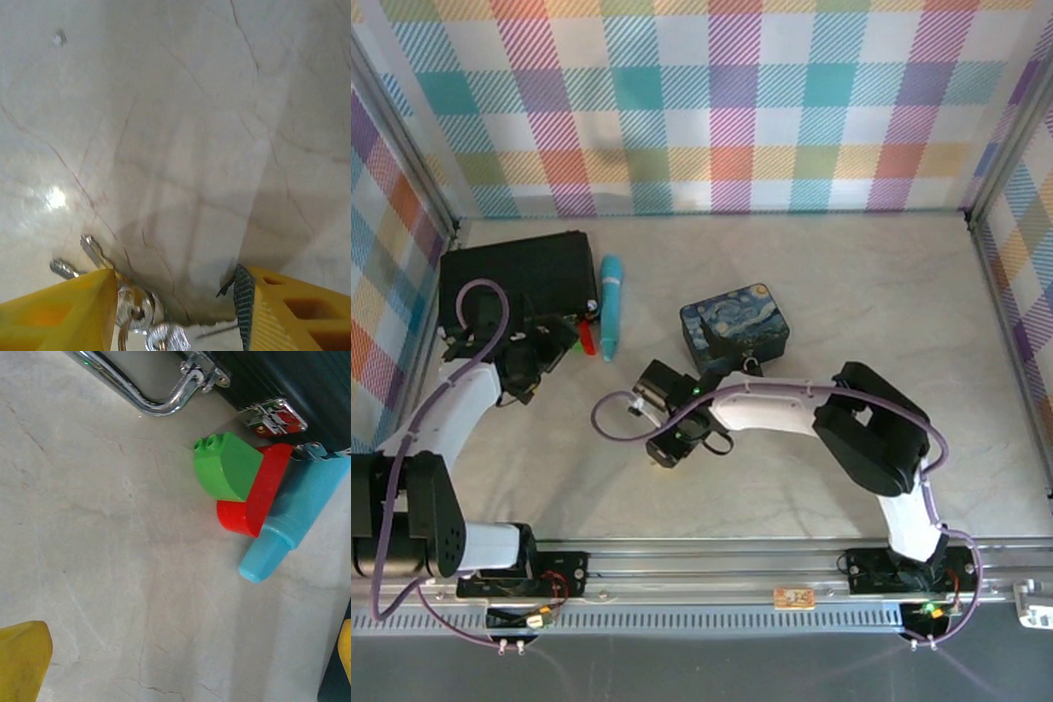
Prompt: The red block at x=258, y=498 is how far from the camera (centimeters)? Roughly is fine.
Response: About 17 cm from the camera.

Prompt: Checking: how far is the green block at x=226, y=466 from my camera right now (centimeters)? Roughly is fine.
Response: Approximately 16 cm.

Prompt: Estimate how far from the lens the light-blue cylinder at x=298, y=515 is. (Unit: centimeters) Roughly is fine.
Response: Looks like 19 cm.

